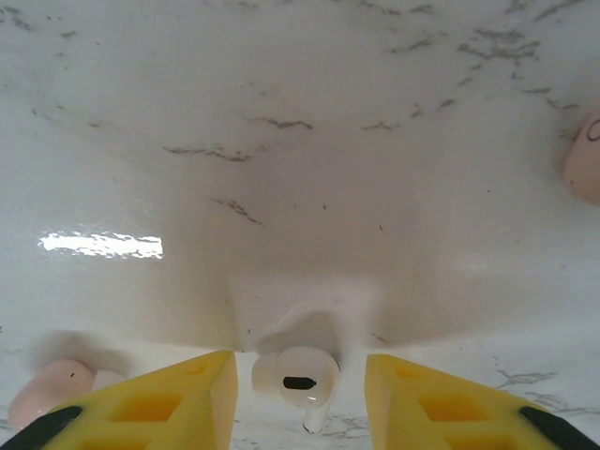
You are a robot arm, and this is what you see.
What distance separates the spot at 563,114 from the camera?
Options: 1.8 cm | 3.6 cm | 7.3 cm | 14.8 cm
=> 7.3 cm
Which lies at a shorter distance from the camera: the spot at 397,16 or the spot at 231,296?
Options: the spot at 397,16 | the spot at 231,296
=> the spot at 397,16
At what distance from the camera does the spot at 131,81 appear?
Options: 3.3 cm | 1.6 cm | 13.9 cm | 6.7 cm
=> 6.7 cm
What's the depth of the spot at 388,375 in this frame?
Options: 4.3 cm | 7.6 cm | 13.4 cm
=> 7.6 cm
